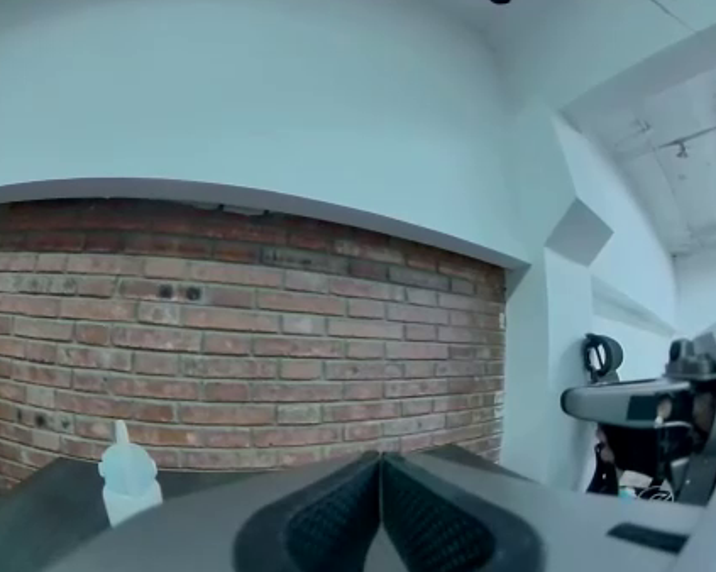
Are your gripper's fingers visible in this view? Yes, the dark fingers are visible at the bottom.
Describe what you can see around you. A dark gripper with textured fingers is at the bottom of the view, over a dark surface with a small pale bottle-like object with a pointed tip on the left. Behind it is a reddish brick wall set beneath a smooth pale wall. On the right, some black and grey equipment stands near more white walls.
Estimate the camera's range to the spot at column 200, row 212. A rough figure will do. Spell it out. Six hundred thirty-one millimetres.
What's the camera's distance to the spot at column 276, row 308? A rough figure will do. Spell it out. Six hundred forty-six millimetres.
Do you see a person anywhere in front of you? No, nobody is visible.
